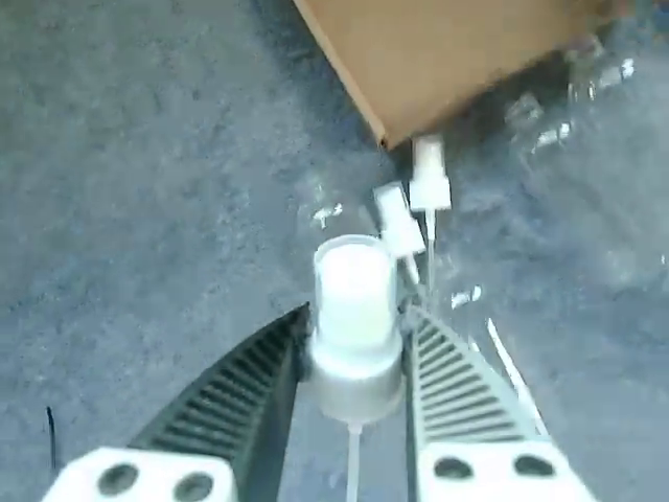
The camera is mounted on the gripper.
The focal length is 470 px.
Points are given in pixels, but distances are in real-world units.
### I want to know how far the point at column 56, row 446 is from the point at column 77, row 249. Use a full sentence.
The segment joining the point at column 56, row 446 and the point at column 77, row 249 has a length of 134 millimetres.

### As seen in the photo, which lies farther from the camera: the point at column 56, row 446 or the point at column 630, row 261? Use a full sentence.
Comparing the point at column 56, row 446 with the point at column 630, row 261, the object at greater depth is the point at column 56, row 446.

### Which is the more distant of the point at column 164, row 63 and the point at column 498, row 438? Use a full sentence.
Out of the point at column 164, row 63 and the point at column 498, row 438, the one further from the camera is the point at column 164, row 63.

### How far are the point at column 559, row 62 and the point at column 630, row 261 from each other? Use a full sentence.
In the real scene, the point at column 559, row 62 and the point at column 630, row 261 are separated by 116 millimetres, point to point.

